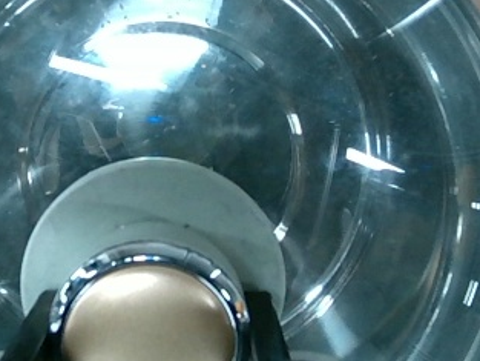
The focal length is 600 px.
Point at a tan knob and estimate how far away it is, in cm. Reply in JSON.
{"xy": [147, 337], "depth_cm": 13.2}
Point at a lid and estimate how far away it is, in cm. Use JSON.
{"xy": [106, 0], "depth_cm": 20.8}
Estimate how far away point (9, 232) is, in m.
0.237
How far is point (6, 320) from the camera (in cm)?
23.0
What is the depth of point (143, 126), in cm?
23.4
